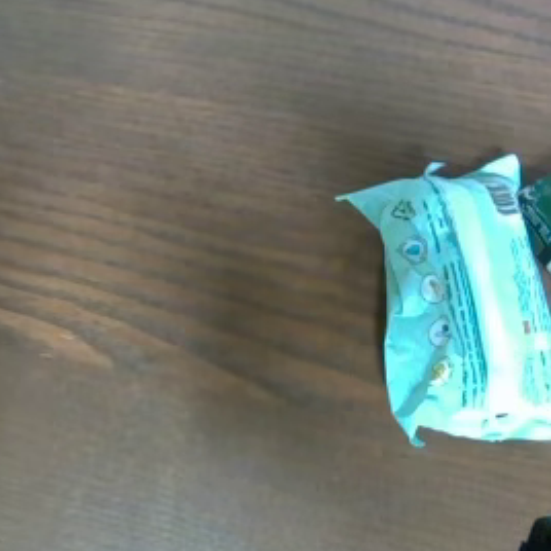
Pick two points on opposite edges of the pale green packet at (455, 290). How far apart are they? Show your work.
True size ≈ 11.1 cm
Edges: (427, 171), (492, 440)
Size in pixels = √((492 − 427)² + (440 − 171)²) = 277 px
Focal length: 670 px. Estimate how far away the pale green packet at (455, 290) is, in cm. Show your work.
Depth = focal length × true size / size in pixels = 670 × 11.1 / 277 = 26.8 cm
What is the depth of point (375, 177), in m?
0.314
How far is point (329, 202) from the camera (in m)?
0.313
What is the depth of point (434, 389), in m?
0.250
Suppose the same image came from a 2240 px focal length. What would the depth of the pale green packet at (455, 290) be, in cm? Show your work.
Depth = focal length × true size / size in pixels = 2240 × 11.1 / 277 = 89.8 cm
